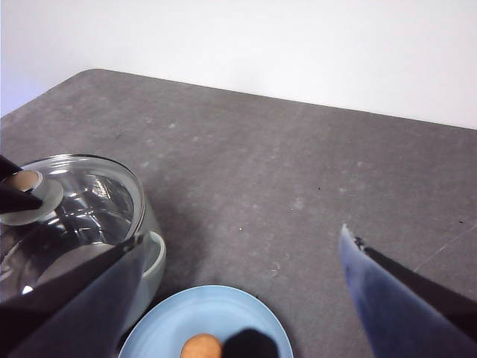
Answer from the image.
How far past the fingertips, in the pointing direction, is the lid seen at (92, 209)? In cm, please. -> about 32.9 cm
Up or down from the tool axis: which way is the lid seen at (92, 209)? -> down
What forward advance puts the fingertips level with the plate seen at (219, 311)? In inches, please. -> about 9.0 in
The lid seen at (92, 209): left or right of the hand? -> left
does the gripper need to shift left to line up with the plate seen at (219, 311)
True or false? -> true
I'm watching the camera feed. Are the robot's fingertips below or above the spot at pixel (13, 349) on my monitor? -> above
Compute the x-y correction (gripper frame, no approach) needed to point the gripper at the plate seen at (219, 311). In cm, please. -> 3.2 cm left and 24.6 cm down
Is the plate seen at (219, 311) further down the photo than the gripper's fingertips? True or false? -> true
